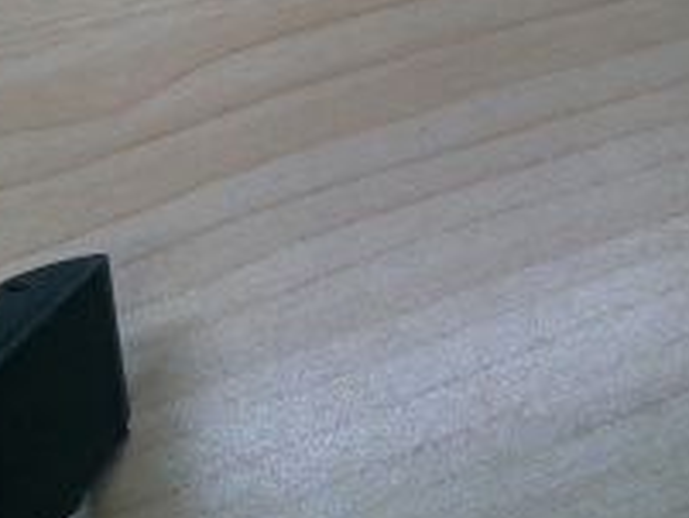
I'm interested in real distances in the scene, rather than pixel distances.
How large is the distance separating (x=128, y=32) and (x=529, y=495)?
102mm

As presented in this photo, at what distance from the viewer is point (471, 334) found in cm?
10.8

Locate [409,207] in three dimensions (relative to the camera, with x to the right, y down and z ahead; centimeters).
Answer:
(1.0, -0.8, 11.7)

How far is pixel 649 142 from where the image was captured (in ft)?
0.390

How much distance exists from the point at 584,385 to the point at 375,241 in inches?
1.48

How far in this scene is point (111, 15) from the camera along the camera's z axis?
0.135 metres

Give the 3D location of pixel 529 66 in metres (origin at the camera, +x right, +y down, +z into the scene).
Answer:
(0.032, -0.033, 0.126)

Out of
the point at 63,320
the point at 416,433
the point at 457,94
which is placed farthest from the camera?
the point at 457,94

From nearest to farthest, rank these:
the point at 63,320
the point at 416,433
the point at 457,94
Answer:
the point at 63,320, the point at 416,433, the point at 457,94

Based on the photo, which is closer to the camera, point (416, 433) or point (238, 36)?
point (416, 433)

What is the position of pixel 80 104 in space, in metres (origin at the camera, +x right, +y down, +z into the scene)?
(-0.044, -0.026, 0.128)

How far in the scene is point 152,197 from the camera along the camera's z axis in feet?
0.395

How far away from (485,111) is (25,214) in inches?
2.98

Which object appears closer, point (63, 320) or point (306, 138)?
point (63, 320)

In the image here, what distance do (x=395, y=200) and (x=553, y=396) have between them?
0.038 m

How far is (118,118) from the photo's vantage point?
0.415 ft

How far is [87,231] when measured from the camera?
0.119 meters

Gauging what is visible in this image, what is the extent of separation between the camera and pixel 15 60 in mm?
132

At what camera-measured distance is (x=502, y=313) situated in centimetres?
10.9

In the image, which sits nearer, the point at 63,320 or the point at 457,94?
the point at 63,320

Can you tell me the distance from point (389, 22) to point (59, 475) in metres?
0.092

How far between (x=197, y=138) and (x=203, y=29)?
0.023m

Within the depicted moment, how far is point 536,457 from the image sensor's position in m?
0.101
